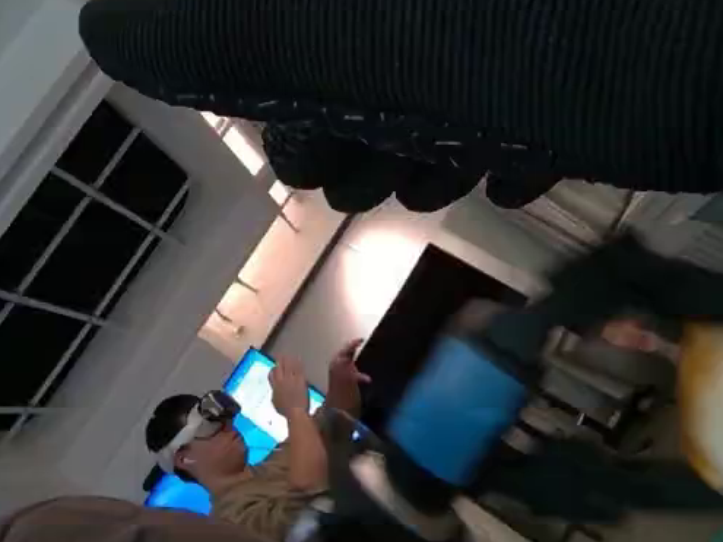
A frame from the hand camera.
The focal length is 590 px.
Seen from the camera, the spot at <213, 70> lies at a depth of 89 mm.
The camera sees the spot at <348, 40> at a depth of 86 mm.
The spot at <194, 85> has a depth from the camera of 91 mm.
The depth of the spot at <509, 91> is 86 mm.
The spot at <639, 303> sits 198 mm from the camera.
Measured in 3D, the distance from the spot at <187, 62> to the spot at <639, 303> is 168 mm.
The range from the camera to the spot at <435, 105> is 87 mm.
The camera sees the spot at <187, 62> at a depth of 89 mm.
